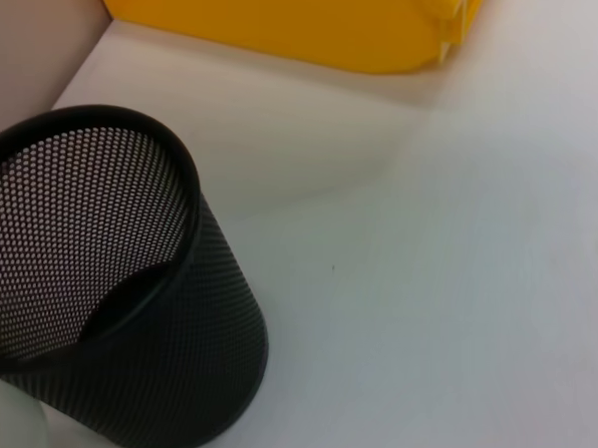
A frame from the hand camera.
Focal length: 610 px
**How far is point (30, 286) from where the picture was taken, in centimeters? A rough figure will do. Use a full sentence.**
The camera is separated from point (30, 286) by 21 centimeters.

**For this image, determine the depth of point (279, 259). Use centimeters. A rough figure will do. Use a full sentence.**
From the viewpoint of this photo, point (279, 259) is 27 centimeters away.

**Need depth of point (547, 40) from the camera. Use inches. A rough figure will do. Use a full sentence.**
Seen from the camera, point (547, 40) lies at a depth of 12 inches.

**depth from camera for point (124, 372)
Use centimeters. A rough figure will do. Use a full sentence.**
From the lens, point (124, 372) is about 16 centimeters away.

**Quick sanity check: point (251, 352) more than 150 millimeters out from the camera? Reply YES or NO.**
YES

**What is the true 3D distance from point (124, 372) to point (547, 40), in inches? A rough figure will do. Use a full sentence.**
The Euclidean distance from point (124, 372) to point (547, 40) measures 10 inches.

